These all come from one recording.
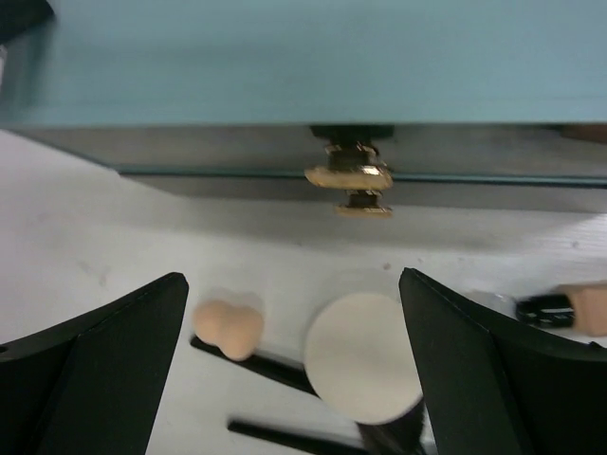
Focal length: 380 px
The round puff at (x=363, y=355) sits 26.3cm from the camera.
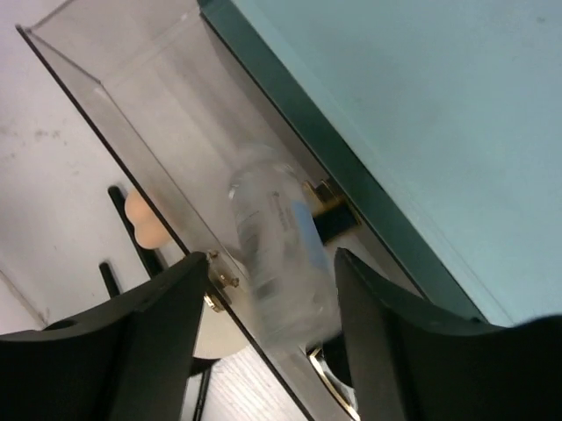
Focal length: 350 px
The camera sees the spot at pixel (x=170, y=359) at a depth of 9.8cm.
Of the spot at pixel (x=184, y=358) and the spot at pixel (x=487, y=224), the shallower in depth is the spot at pixel (x=184, y=358).
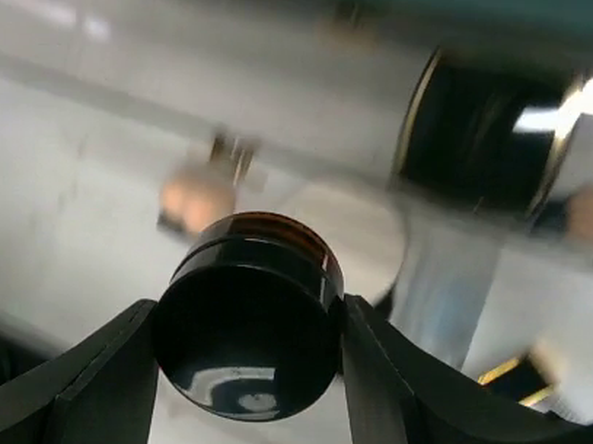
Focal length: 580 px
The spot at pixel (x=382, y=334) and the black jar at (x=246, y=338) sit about 3.5cm from each other.
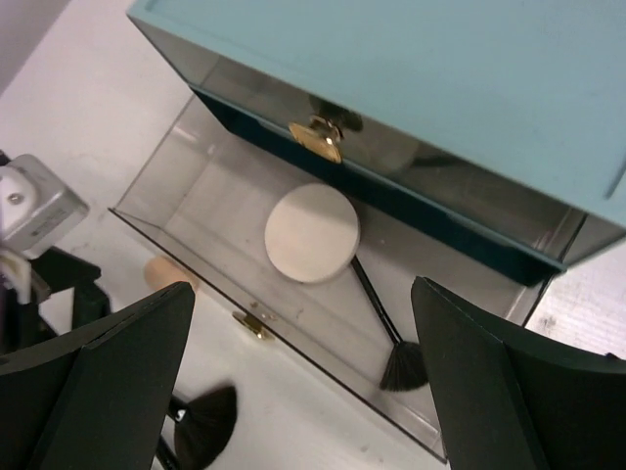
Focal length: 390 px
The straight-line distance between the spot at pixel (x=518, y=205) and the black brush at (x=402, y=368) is 16.7cm.
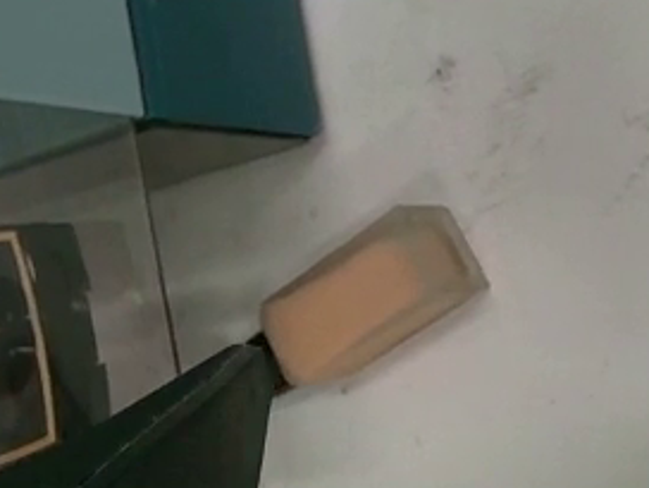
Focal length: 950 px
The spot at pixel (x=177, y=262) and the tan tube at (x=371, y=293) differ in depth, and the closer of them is the tan tube at (x=371, y=293).
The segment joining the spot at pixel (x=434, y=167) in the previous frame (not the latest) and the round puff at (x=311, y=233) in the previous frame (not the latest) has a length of 15.0cm.
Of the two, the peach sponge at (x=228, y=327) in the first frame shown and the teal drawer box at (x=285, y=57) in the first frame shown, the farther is the peach sponge.
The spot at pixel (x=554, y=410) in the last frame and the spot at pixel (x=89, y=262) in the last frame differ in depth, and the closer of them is the spot at pixel (x=89, y=262) in the last frame.
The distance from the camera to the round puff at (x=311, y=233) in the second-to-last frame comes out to 33.8cm.
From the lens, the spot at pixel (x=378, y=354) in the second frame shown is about 8.1cm away.
